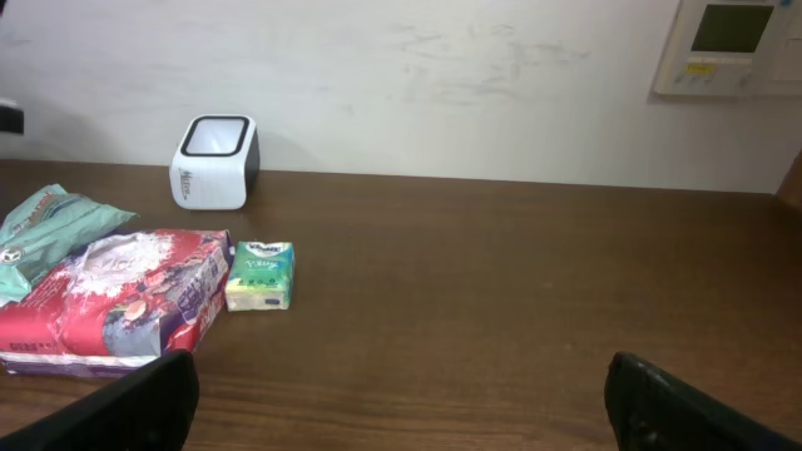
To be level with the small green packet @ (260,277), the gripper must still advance 22.9 centimetres.
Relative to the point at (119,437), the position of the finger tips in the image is higher.
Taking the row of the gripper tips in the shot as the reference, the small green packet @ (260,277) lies above it.
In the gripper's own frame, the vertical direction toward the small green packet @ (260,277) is down.
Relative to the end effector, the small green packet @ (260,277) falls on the left.
